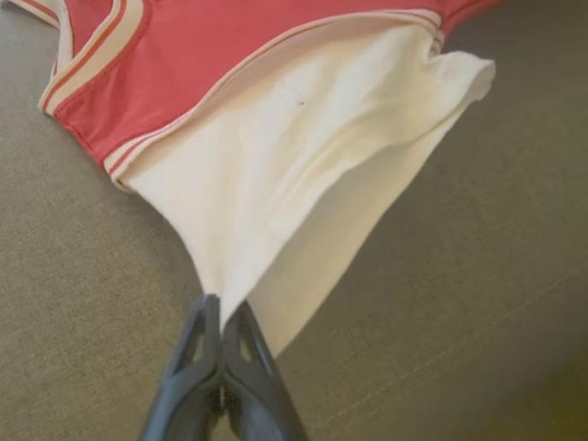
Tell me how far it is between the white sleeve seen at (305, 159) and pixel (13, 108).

18.8 cm

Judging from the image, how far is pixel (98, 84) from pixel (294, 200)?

14.9 cm

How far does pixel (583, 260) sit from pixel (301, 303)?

18.0 cm

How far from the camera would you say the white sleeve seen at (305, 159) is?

14.3 cm

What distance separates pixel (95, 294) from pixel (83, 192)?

5.6 cm

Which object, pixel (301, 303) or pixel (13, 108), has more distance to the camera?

pixel (13, 108)

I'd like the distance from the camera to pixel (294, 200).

13.3 cm

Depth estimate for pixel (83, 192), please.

19.8 cm

